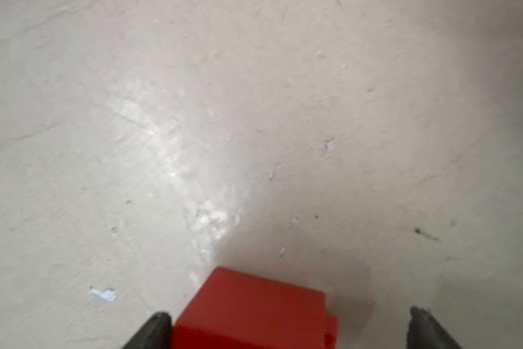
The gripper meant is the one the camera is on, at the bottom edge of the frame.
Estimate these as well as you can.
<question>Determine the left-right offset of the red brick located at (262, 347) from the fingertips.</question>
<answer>Left 0.2 inches.</answer>
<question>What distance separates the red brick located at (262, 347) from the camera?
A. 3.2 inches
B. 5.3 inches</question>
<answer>A.</answer>
